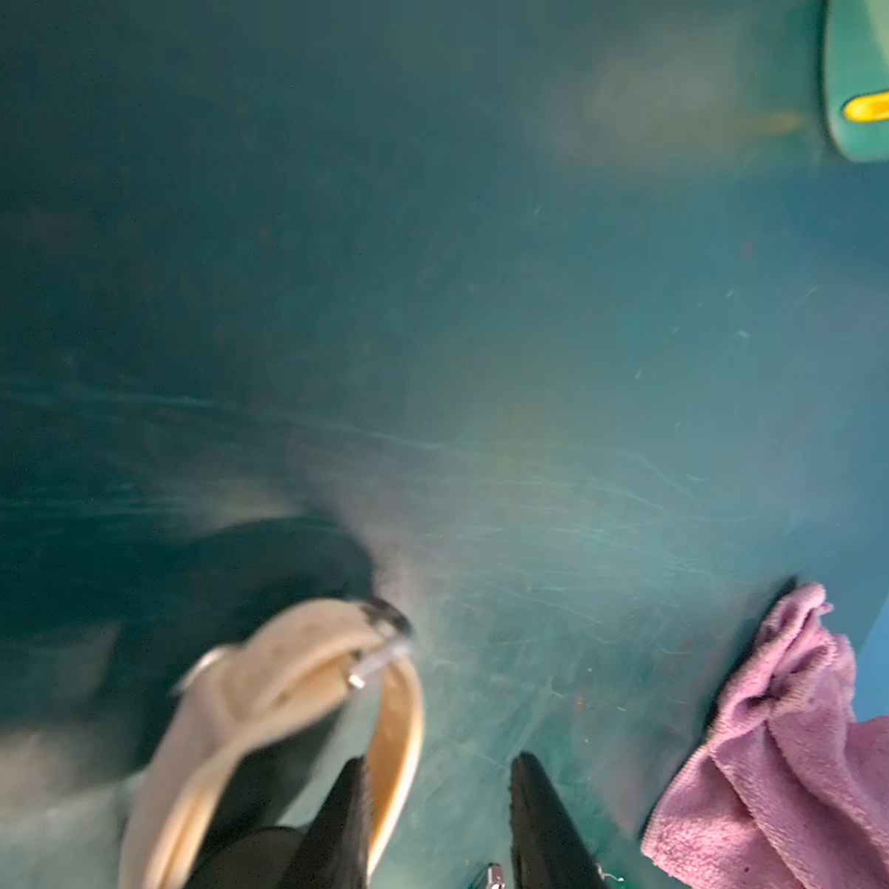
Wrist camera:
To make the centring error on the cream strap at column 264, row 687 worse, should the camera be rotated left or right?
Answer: right
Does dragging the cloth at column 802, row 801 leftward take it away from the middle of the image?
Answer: no
